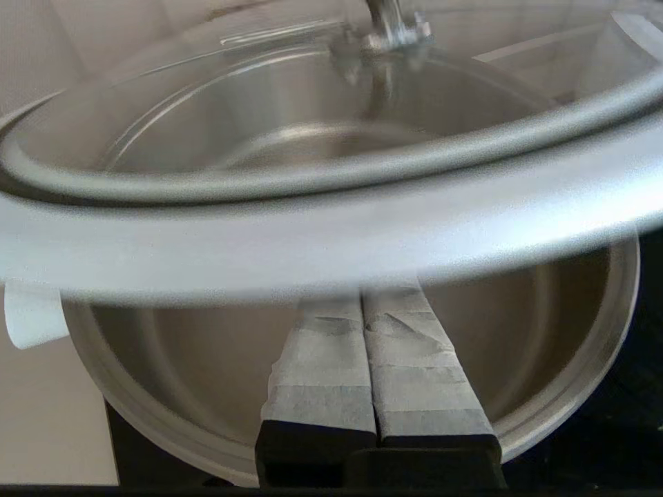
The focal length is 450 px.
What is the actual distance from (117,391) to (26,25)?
0.302m

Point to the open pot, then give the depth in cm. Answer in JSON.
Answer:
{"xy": [563, 393], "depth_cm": 19.2}

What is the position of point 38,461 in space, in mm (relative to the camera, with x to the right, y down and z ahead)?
(-196, 142, 288)

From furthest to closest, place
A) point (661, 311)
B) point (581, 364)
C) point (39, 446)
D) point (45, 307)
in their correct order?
point (661, 311)
point (39, 446)
point (45, 307)
point (581, 364)

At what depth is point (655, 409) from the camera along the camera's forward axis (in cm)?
30.0

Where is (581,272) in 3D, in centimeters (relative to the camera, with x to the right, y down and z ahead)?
(14.5, 1.4, 26.5)

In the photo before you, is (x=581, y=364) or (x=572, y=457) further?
(x=572, y=457)

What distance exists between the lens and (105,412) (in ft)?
1.004

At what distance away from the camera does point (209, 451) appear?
0.195 meters

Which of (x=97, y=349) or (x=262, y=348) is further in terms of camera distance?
(x=262, y=348)

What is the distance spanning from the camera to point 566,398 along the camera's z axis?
0.191 metres

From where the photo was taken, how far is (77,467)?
285 mm

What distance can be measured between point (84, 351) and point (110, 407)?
0.111m

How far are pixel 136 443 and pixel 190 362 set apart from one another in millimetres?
63

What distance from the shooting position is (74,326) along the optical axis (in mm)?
226

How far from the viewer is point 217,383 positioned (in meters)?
0.299

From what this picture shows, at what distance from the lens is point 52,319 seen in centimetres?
25.1

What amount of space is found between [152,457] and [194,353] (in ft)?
0.233
